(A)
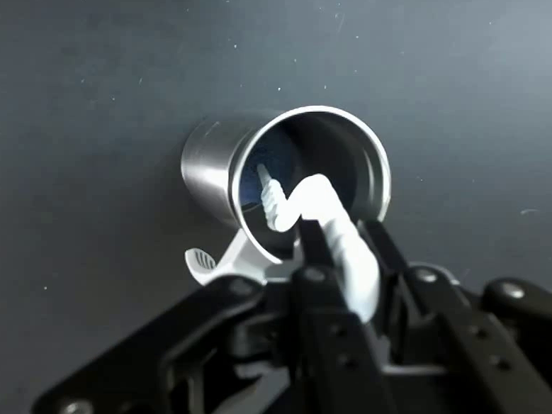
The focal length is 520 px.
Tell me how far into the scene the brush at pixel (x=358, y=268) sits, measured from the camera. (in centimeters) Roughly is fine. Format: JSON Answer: {"value_cm": 14}
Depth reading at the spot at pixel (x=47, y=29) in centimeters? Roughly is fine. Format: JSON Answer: {"value_cm": 43}
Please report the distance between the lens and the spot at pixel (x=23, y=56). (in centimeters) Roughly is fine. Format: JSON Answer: {"value_cm": 43}
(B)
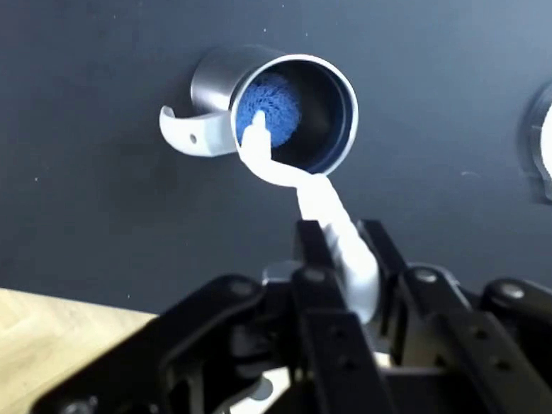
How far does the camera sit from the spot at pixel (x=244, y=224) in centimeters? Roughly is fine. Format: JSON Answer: {"value_cm": 60}
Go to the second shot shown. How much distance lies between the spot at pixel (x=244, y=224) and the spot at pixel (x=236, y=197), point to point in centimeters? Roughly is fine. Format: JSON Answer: {"value_cm": 3}
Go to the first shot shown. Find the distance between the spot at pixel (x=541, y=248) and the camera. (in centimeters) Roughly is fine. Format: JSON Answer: {"value_cm": 59}
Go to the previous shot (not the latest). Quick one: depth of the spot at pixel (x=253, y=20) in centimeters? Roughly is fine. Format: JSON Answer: {"value_cm": 47}
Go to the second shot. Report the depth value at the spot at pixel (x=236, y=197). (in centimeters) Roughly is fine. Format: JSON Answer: {"value_cm": 58}
